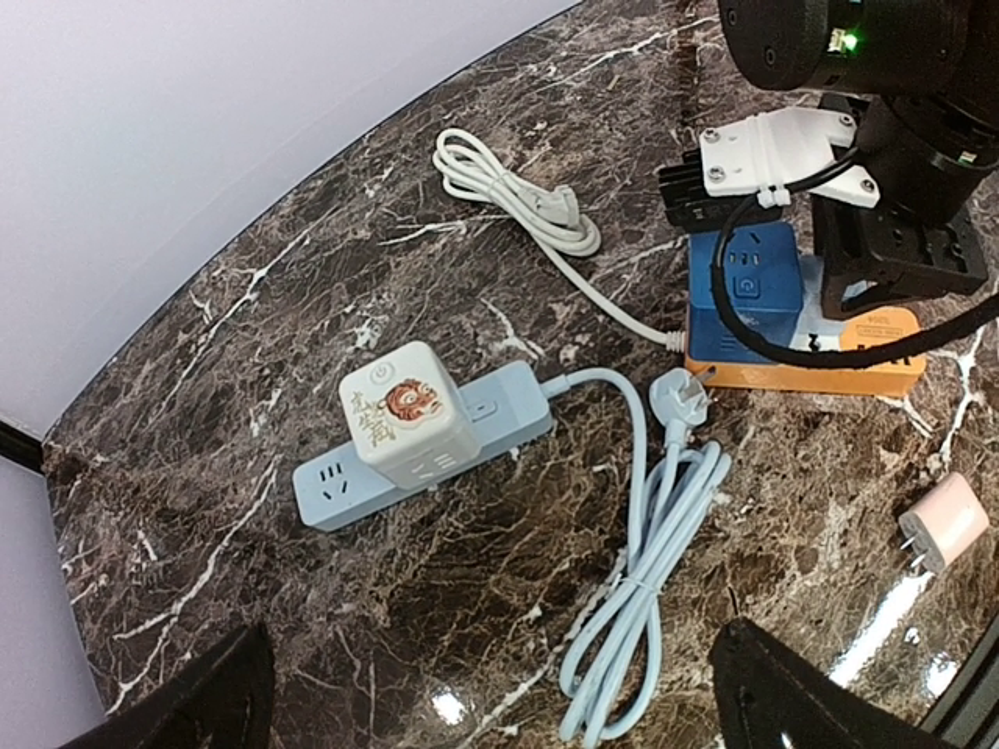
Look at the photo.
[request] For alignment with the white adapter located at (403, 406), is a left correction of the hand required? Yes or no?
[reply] yes
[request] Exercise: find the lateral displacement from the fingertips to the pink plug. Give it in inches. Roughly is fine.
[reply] right: 10 inches
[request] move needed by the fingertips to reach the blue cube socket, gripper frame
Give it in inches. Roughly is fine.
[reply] right: 5 inches, up: 2 inches and forward: 7 inches
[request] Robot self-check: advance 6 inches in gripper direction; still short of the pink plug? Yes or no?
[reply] no
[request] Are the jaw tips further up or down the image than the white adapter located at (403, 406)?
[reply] down
